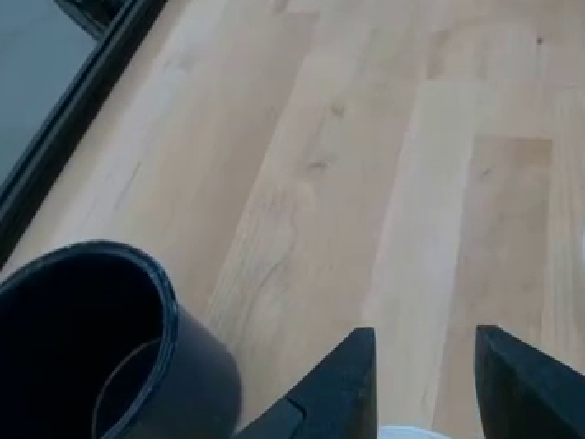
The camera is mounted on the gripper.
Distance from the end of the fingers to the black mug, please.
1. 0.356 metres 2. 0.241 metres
2.
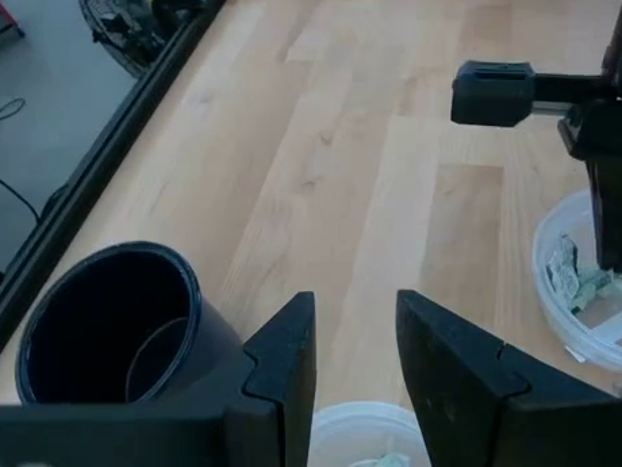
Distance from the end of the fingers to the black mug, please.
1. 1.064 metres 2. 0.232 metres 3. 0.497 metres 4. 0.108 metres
2.
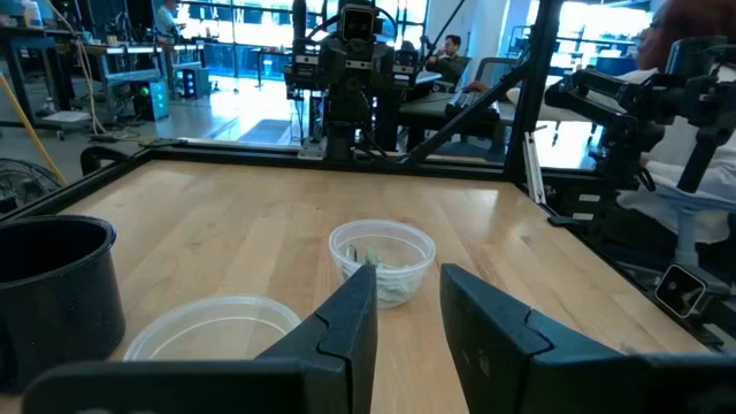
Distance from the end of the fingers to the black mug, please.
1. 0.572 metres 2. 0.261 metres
2.
